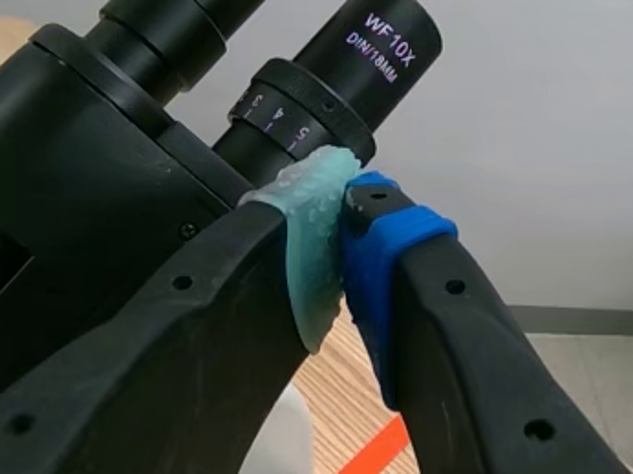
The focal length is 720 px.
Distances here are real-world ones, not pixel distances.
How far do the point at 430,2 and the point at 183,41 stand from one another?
89.5 cm

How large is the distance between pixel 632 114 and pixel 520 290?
0.45m

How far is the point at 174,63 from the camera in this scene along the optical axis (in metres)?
0.19

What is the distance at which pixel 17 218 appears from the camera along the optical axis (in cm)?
15.3

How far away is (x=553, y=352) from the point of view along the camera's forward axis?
4.867 ft

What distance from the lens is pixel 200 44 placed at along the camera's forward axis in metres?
0.19

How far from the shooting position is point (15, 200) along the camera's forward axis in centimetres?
15.2

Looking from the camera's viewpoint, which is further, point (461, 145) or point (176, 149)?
point (461, 145)

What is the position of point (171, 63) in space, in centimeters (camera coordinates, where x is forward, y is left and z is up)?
(18.7, 3.7, 4.5)

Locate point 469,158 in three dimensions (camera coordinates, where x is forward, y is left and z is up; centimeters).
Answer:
(120.7, -26.3, 13.5)

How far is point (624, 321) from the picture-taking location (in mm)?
1472

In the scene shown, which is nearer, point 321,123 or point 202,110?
point 321,123

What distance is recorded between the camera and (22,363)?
0.16m

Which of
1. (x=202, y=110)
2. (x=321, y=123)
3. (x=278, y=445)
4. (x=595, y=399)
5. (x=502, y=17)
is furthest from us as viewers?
(x=595, y=399)

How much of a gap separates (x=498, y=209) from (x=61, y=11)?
78.6cm

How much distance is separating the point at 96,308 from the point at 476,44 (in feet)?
3.25

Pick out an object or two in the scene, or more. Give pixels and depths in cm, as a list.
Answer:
- eyepieces [370,52]: 18.1 cm

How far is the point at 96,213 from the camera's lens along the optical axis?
155 millimetres
